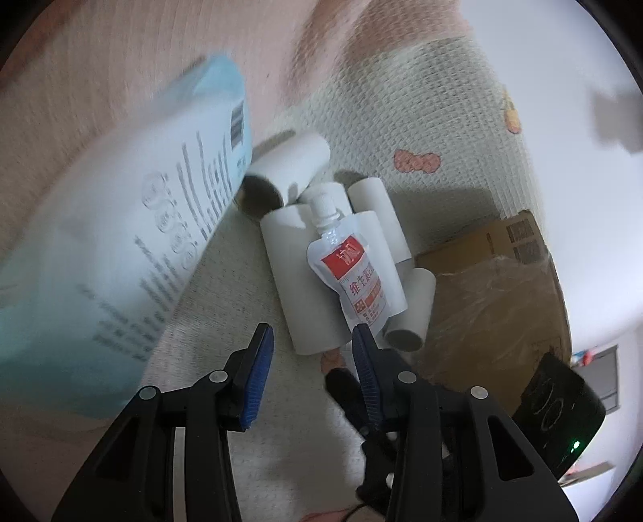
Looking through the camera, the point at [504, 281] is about 224 millimetres away.
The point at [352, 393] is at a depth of 136 millimetres.
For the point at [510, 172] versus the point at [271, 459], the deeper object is the point at [510, 172].
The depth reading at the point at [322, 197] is 183 millimetres.
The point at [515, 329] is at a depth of 194 millimetres.
